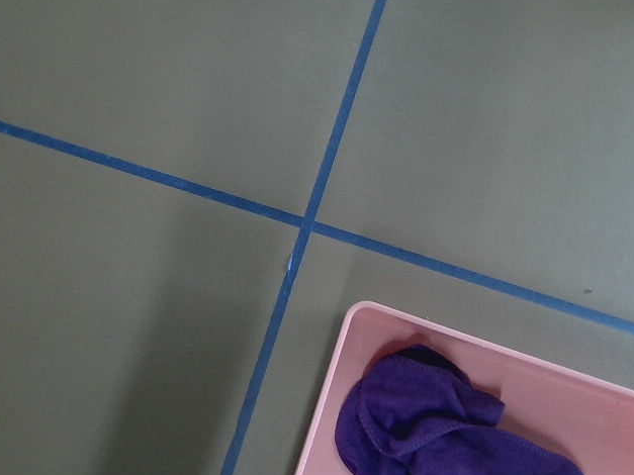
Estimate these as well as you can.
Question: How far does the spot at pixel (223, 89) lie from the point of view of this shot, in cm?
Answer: 43.4 cm

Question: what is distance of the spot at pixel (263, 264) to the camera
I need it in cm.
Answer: 41.6 cm

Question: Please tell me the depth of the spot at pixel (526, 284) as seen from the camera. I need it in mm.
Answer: 419 mm

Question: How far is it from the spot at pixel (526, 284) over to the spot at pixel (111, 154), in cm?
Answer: 39.2 cm

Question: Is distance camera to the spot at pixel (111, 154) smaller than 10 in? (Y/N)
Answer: N

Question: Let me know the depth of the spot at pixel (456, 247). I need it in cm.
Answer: 42.2 cm

